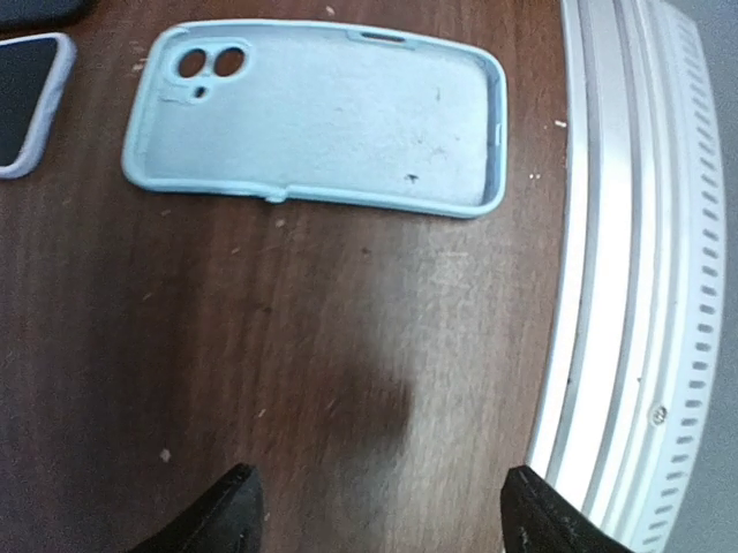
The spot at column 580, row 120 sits 161 mm from the camera.
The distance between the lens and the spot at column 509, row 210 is 154 mm.
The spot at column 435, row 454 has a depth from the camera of 148 mm.
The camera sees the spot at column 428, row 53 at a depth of 147 mm.
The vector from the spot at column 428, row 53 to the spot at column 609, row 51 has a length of 117 mm.
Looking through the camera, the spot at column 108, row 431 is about 130 mm away.
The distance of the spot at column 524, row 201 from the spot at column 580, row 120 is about 59 mm.
